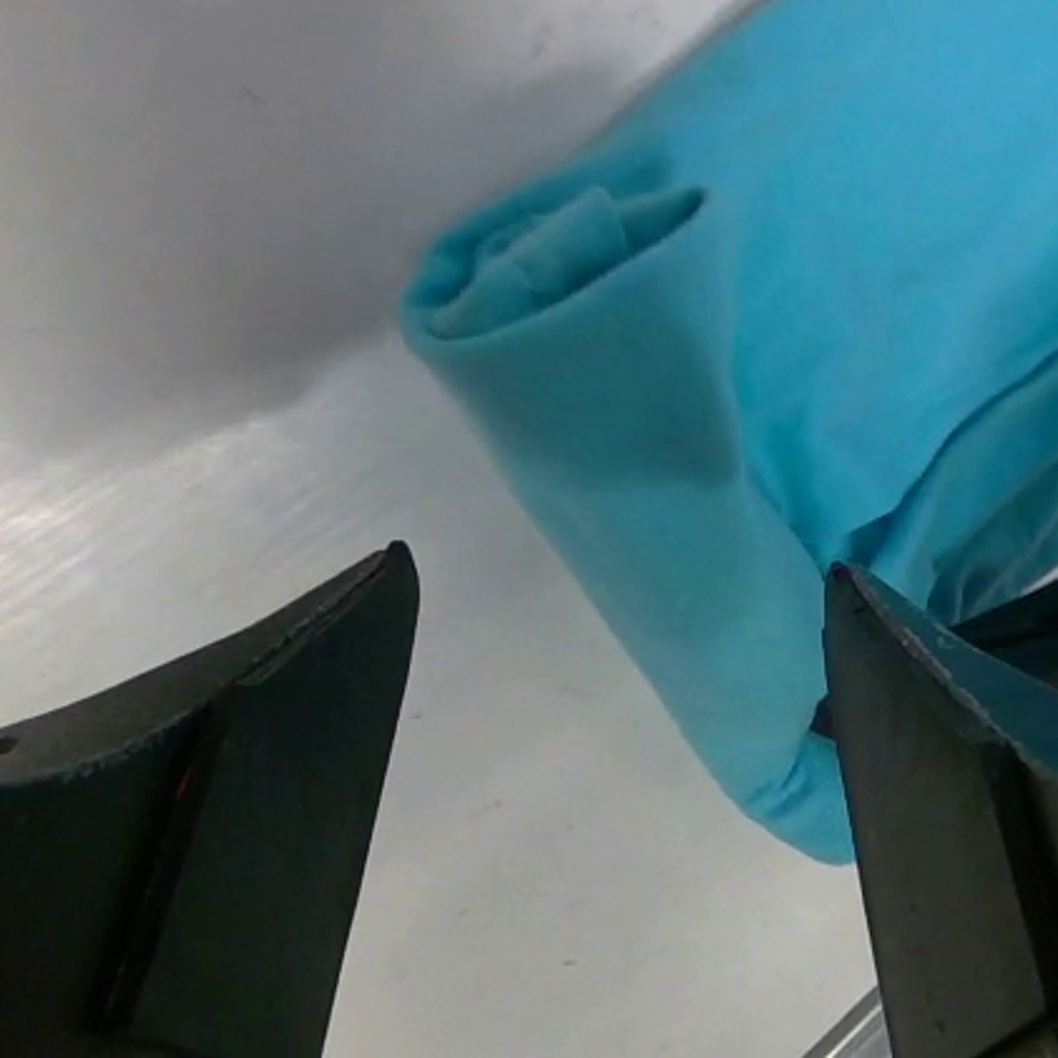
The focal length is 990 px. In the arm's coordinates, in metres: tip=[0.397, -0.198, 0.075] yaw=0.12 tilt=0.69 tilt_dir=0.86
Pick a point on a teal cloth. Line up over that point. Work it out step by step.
Teal cloth: pixel (916, 275)
Going straight down, the gripper lands at: (512, 480)
Gap right in the picture ≈ 0.114 m
Gap up in the picture ≈ 0.020 m
Picture right, in the arm's axes = (cos(yaw), sin(yaw)) = (cos(0.12), sin(0.12)) = (0.993, 0.120)
Picture up, in the arm's axes = (-sin(yaw), cos(yaw)) = (-0.120, 0.993)
Move = gap right * picture right + gap up * picture up = 0.114 * (0.993, 0.120) + 0.020 * (-0.120, 0.993) = (0.111, 0.034) m
New position = tip + move = (0.397, -0.198) + (0.111, 0.034) = (0.508, -0.164) m
Length of the move = sqrt(0.111^2 + 0.034^2) = 0.116 m
Lined up before moving (within 0.02 m)? 0.116 >= 0.02, so no
